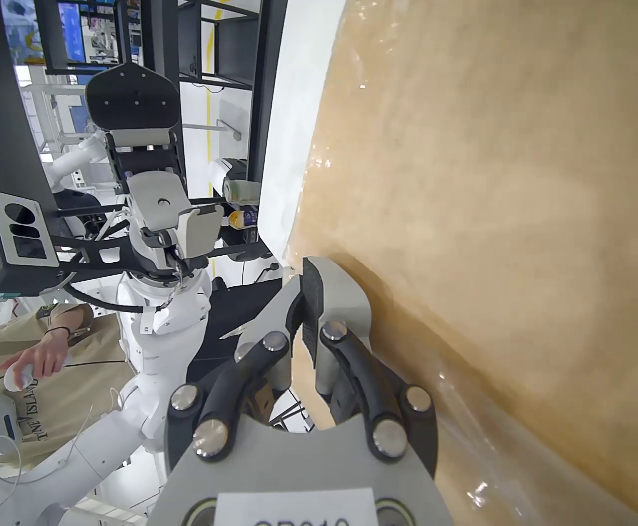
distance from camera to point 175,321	306 mm.
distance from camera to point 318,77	320 mm.
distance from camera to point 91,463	354 mm.
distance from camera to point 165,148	187 mm.
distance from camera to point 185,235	141 mm.
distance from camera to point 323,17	285 mm.
